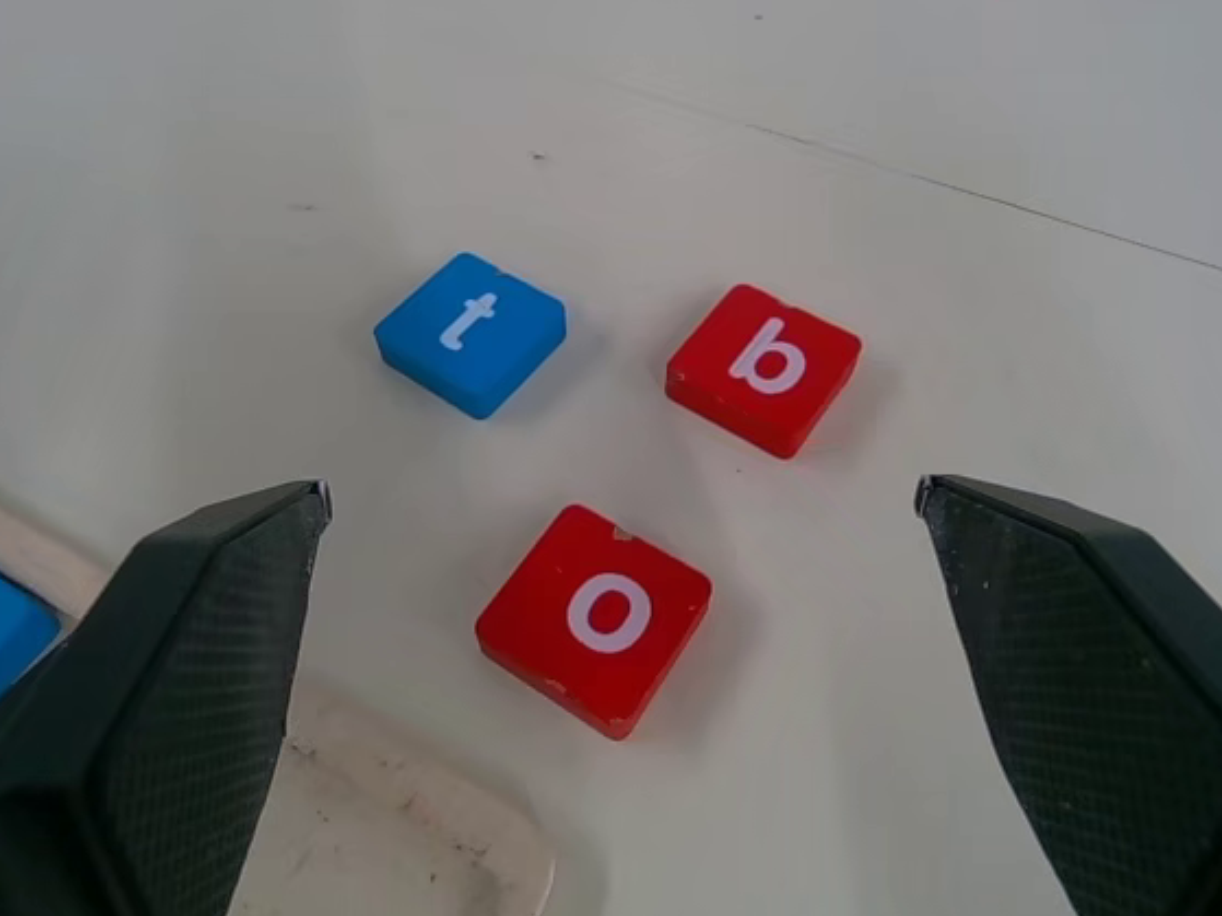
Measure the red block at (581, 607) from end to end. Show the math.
Real span: about 3.2 cm
Opposite edges: (519, 568), (672, 665)
Apparent span = sqrt((672 - 519)^2 + (665 - 568)^2) = 181 px
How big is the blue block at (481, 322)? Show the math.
Real span: about 3.3 cm
Opposite edges: (420, 384), (522, 282)
Apparent span = sqrt((522 - 420)^2 + (384 - 282)^2) = 144 px
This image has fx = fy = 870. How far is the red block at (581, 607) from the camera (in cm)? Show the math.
Distance from the camera = focal length * real span / apparent span = 870 * 3.2 / 181 = 15.4 cm
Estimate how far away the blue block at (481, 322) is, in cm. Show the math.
Distance from the camera = focal length * real span / apparent span = 870 * 3.3 / 144 = 19.9 cm
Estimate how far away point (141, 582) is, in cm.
7.0
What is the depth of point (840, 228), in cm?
22.2
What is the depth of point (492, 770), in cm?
15.0
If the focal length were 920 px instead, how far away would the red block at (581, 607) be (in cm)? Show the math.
Distance from the camera = focal length * real span / apparent span = 920 * 3.2 / 181 = 16.3 cm
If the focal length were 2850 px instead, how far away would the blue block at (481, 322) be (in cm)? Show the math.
Distance from the camera = focal length * real span / apparent span = 2850 * 3.3 / 144 = 65.3 cm
